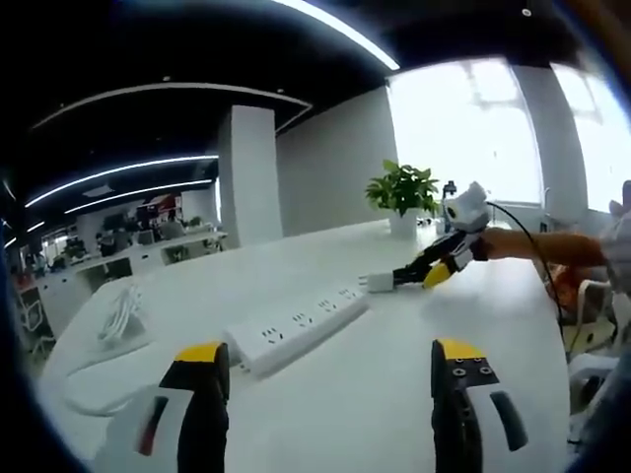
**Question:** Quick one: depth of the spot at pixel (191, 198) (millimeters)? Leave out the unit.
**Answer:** 4228

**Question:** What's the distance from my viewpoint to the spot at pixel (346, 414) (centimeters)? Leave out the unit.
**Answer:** 13.0

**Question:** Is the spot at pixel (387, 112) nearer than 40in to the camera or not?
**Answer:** no

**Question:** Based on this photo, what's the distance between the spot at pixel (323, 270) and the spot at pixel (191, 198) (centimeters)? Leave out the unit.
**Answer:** 508.2

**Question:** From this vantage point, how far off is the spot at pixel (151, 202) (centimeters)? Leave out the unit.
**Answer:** 351.4

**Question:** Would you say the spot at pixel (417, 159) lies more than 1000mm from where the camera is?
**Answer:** yes

